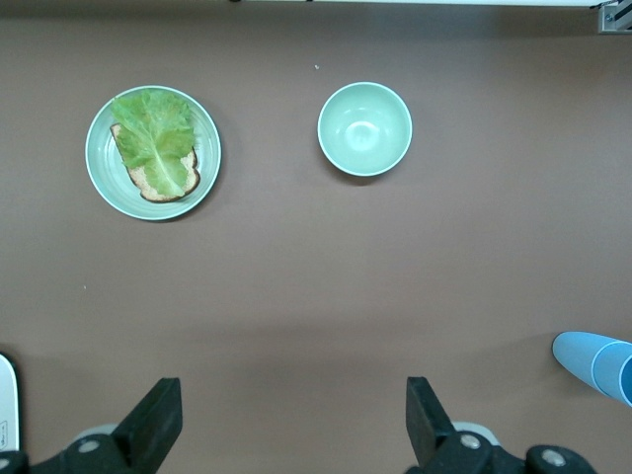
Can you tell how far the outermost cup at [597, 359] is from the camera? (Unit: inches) 19.8in.
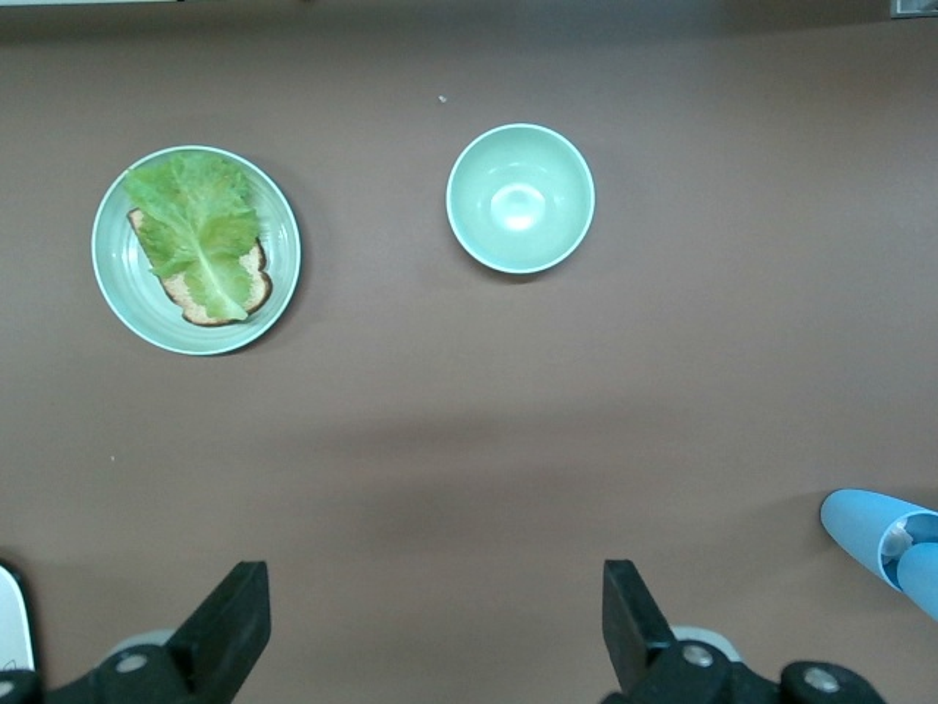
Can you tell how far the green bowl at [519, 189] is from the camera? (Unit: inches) 21.8in.
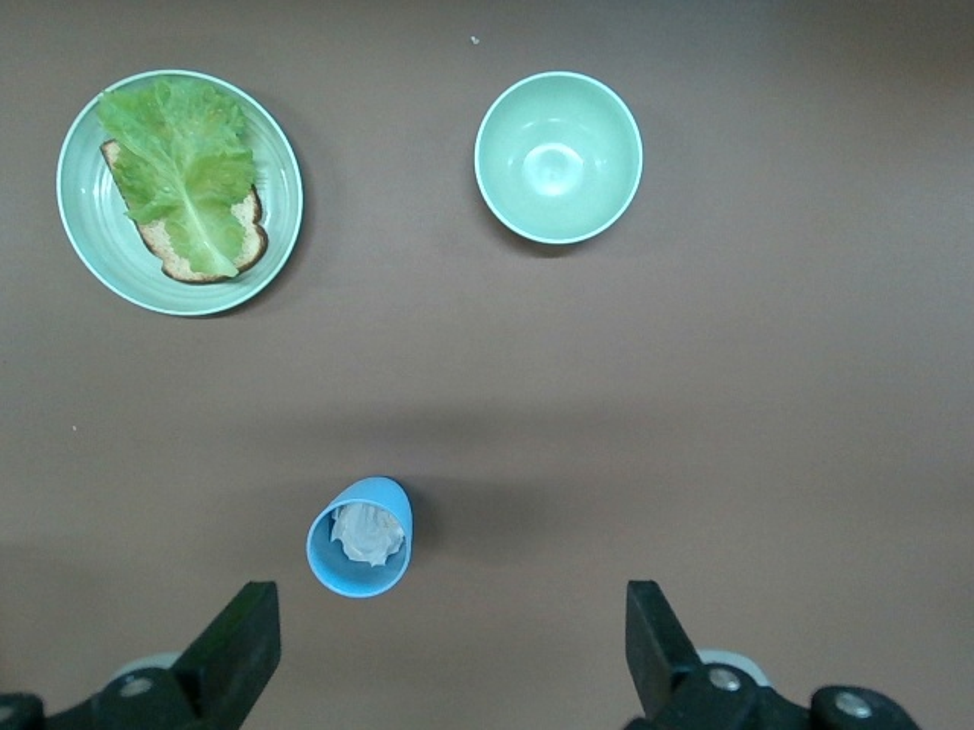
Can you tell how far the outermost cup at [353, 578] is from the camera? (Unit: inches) 18.8in.
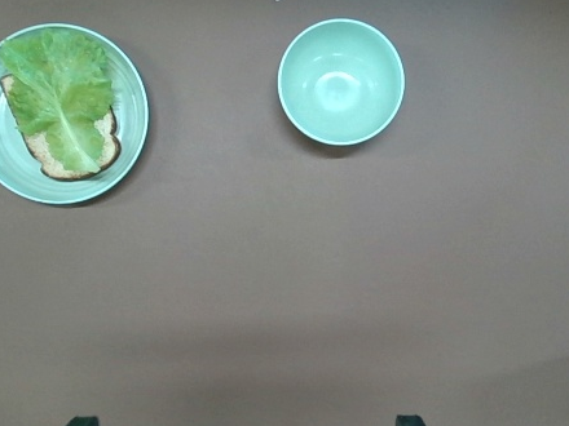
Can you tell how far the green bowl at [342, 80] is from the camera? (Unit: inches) 22.5in.
